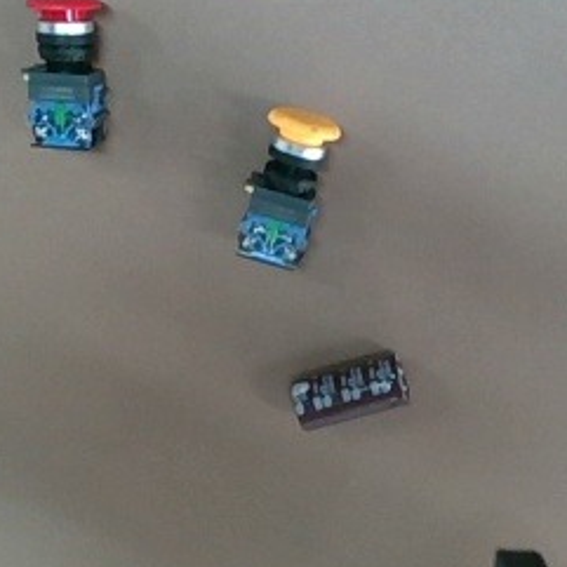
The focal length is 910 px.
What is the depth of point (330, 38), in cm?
47.8
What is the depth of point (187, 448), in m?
0.55
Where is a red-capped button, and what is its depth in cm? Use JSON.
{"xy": [64, 71], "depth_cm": 47.2}
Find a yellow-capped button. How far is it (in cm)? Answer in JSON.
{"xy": [292, 184], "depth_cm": 47.3}
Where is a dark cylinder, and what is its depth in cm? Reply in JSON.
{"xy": [351, 389], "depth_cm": 50.5}
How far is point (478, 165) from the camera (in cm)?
48.8
